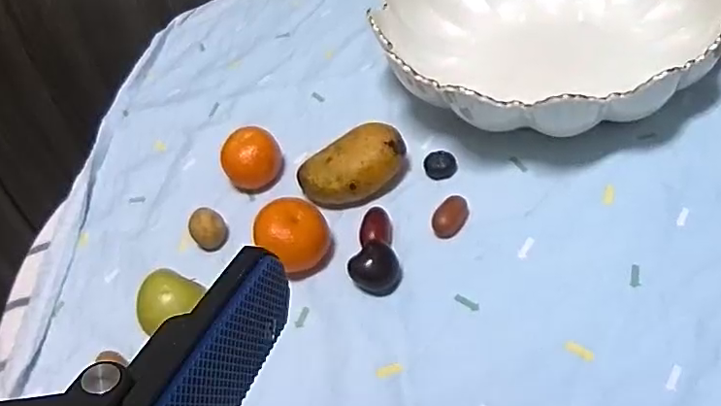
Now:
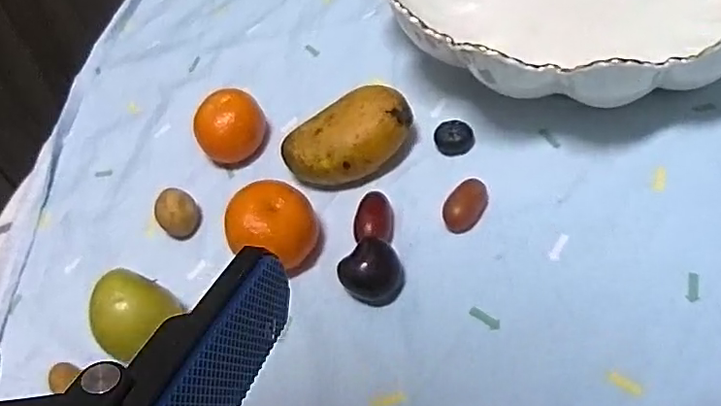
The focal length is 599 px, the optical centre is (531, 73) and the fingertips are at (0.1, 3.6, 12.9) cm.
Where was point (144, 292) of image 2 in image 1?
[185, 287]
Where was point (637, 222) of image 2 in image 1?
[590, 228]
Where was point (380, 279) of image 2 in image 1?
[382, 274]
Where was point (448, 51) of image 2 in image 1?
[435, 94]
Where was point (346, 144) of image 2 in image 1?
[353, 169]
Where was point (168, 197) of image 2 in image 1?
[201, 215]
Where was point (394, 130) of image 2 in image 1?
[392, 158]
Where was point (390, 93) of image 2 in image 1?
[388, 129]
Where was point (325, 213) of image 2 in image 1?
[335, 225]
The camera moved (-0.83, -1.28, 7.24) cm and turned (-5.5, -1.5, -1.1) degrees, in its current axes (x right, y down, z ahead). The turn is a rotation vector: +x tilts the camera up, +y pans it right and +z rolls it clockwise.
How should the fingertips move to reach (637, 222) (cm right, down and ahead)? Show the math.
Match in image 1: (590, 228)
Lens distortion: small
Without the rotation = (590, 228) rotated by (5.5, 1.5, 1.1) degrees = (602, 170)
Disparity in y = 170 − 222 = -52 px
Pixels from centre = 170 − 73 = 97 px
Depth = (focal length × move down − pixels from centre × move ahead) / disparity = (599 × (-1.28) − 97 × 7.24) / (-52) = (-766.72 − 702.28) / (-52) = -1469 / (-52) = 28.2 cm
Right of the camera ≈ 5.1 cm
Down from the camera ≈ 7.3 cm
Offset = (right, down, depth) − fingertips = (5.1, 7.3, 28.2) − (0.1, 3.6, 12.9) = (5.0, 3.7, 15.3) cm
Between the fingers? no
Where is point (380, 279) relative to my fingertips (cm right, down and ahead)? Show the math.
Match in image 1: (382, 274)
Lens distortion: large, but it mostly cancels out here
Without the rotation = (382, 274) rotated by (5.5, 1.5, 1.1) degrees = (399, 208)
Disparity in y = 208 − 279 = -71 px
Pixels from centre = 208 − 73 = 135 px
Depth = (focal length × move down − pixels from centre × move ahead) / disparity = (599 × (-1.28) − 135 × 7.24) / (-71) = (-766.72 − 977.4) / (-71) = -1744.12 / (-71) = 24.6 cm
Right of the camera ≈ -6.6 cm
Down from the camera ≈ 9.0 cm
Offset = (right, down, depth) − fingertips = (-6.6, 9.0, 24.6) − (0.1, 3.6, 12.9) = (-6.7, 5.4, 11.7) cm
Between the fingers? no
